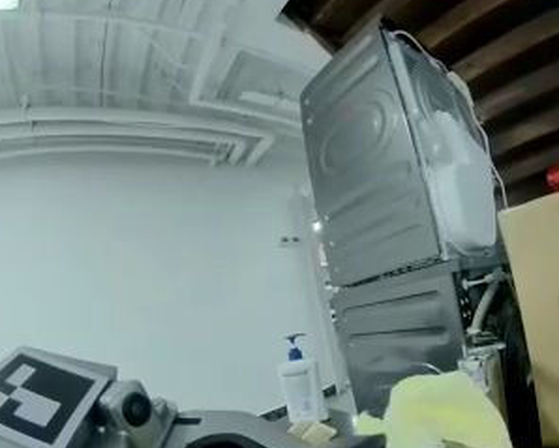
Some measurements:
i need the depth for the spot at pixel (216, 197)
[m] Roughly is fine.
About 2.5 meters
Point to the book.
Not in view
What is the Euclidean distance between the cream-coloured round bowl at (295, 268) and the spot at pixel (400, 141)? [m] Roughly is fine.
Not found
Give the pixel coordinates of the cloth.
(438, 411)
